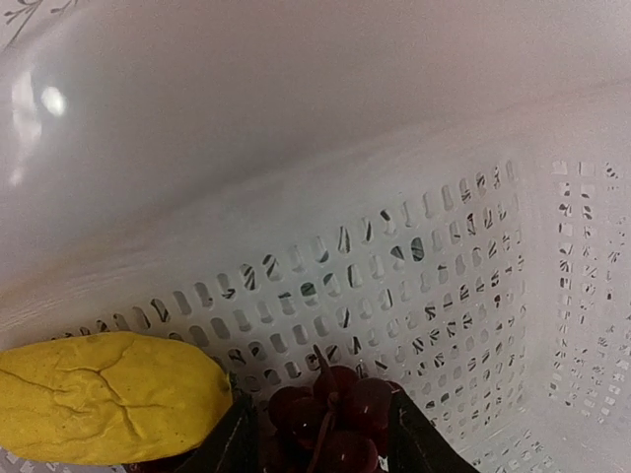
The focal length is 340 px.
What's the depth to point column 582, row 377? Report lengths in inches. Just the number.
5.6
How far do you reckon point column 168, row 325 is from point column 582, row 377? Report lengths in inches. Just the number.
8.7
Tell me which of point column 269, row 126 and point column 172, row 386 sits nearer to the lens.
point column 172, row 386
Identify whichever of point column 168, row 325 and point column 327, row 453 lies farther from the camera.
point column 168, row 325
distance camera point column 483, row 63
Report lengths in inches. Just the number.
4.9
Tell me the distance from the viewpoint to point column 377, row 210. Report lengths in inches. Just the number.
5.1
